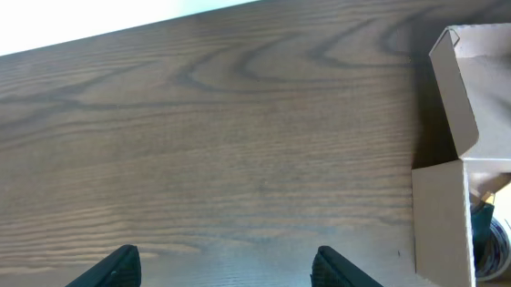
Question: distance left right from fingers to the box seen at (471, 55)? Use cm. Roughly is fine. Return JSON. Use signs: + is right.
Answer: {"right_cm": 28}

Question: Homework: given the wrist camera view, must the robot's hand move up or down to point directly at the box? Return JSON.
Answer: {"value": "up"}

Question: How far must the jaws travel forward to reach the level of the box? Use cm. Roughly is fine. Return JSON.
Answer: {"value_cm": 28}

